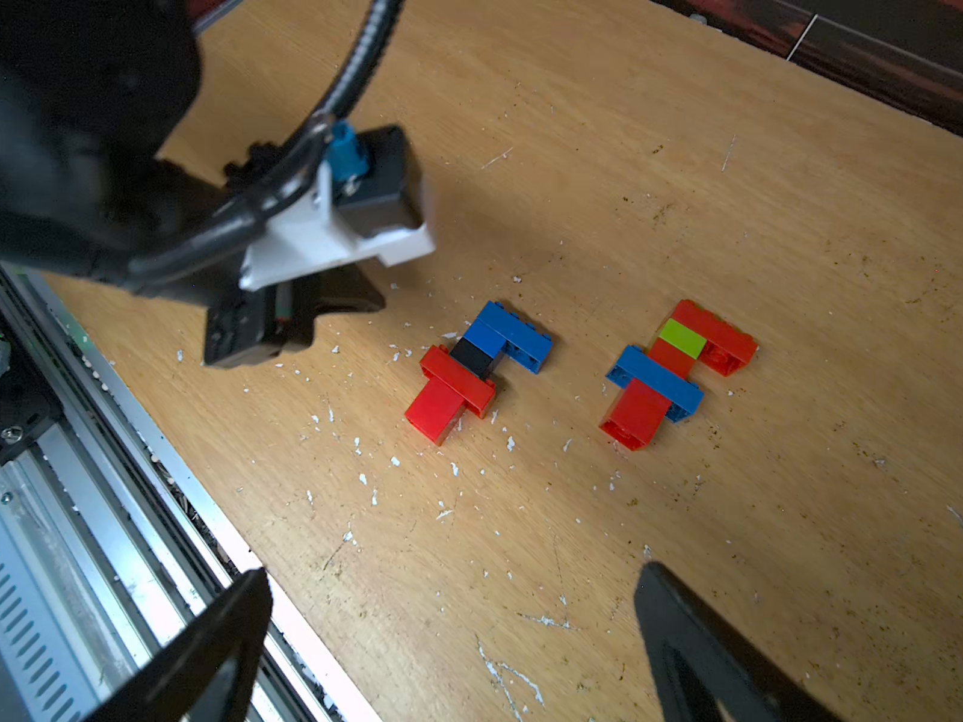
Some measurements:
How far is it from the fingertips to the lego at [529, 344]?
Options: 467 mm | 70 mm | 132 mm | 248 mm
248 mm
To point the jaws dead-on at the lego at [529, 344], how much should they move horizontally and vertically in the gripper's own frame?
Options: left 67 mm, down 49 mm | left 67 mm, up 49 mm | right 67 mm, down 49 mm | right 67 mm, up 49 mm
right 67 mm, down 49 mm
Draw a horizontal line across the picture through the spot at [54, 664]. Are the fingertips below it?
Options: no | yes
no
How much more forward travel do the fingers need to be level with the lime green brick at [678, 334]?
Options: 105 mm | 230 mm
230 mm
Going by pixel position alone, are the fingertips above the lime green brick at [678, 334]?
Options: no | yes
no
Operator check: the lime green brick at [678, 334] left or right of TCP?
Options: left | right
right
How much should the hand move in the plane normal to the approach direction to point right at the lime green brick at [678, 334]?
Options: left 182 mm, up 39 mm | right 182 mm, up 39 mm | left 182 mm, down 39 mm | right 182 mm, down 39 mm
right 182 mm, down 39 mm
